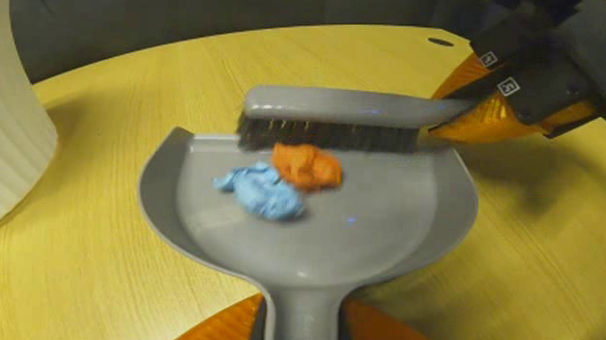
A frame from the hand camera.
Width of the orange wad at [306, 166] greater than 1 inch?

yes

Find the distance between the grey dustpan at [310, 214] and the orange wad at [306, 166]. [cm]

3.5 centimetres

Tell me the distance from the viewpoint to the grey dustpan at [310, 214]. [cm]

19.5 centimetres

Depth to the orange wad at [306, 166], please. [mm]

196 millimetres

